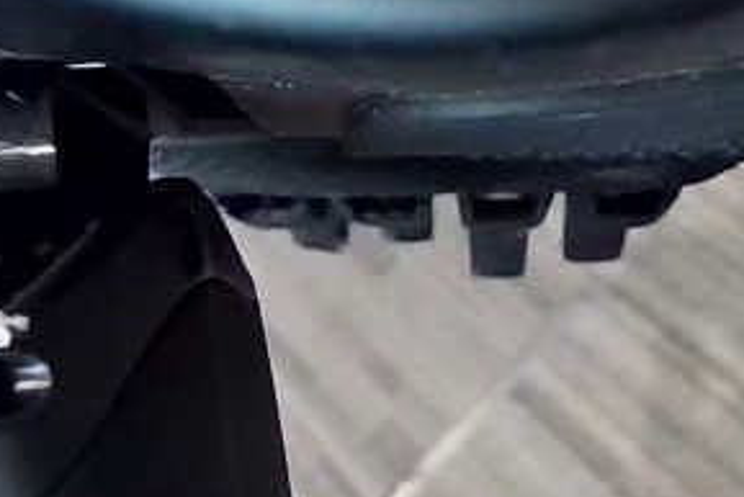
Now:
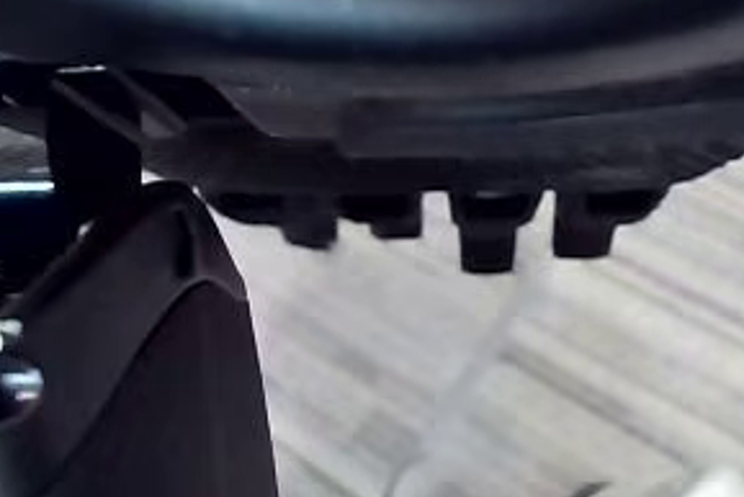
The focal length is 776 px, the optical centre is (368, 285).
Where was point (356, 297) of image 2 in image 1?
[306, 330]
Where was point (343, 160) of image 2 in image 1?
on the gripper
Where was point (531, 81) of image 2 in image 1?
on the gripper
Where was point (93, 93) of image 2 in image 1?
on the gripper
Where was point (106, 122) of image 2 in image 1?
on the gripper
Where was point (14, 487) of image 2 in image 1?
on the gripper
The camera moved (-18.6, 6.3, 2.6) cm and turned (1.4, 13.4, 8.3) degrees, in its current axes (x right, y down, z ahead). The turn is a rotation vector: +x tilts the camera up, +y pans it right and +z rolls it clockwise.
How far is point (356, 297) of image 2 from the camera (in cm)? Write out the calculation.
In image 1: (306, 330)
Lens distortion: small
Without the rotation = (306, 330) rotated by (-1.4, -13.4, -8.3) degrees = (126, 374)
Disparity in x = 126 - 356 = -230 px
Pixels from centre = 126 - 368 = -242 px
Depth = (focal length * move right - pixels from centre * move ahead) / disparity = (776 * (-18.6) - (-242) * 2.6) / (-230) = (-14433.6 - (-629.2)) / (-230) = -13804.4 / (-230) = 60.0 cm
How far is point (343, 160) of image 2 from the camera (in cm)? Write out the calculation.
In image 1: it moves with the camera, so can't triangulate
Depth by eye: about 7.9 cm
